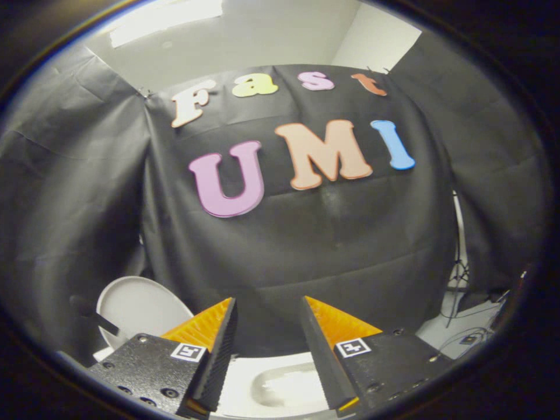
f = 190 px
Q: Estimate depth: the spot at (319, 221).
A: 63.2 cm or so.
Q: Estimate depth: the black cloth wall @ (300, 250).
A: 60.4 cm or so.
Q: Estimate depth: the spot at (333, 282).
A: 57.0 cm or so.
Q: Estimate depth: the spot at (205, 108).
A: 83.9 cm or so.
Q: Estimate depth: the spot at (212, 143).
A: 74.9 cm or so.
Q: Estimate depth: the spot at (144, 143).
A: 72.9 cm or so.
